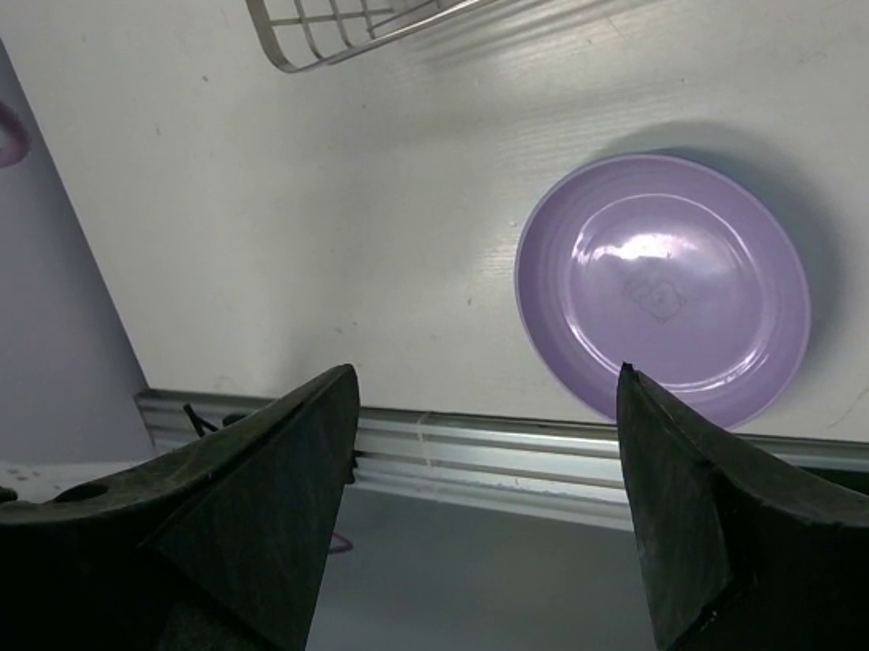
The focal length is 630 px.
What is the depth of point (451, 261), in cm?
52.2
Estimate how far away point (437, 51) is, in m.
0.46
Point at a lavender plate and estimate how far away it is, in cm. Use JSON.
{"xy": [658, 267], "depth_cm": 43.4}
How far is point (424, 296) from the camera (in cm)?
55.0
